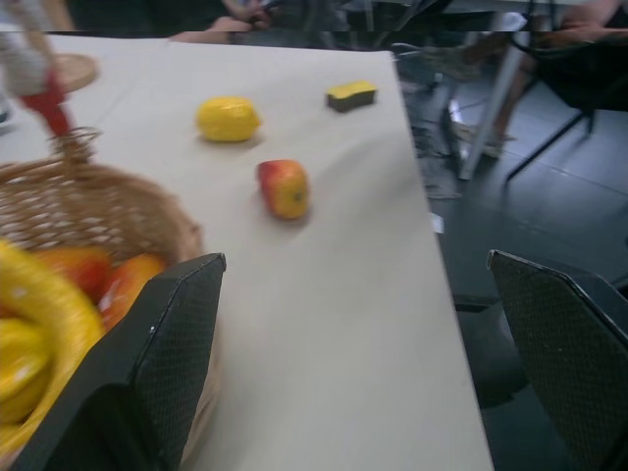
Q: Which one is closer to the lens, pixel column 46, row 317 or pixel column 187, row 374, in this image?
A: Pixel column 187, row 374
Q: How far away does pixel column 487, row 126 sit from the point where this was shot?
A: 134.8 cm
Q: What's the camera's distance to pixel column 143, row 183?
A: 25.8 cm
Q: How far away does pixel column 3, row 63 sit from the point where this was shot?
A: 19.1 cm
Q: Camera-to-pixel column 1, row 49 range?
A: 18.4 cm
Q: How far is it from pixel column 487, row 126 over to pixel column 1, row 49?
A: 142.1 cm
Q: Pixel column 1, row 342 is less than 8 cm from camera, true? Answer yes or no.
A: No
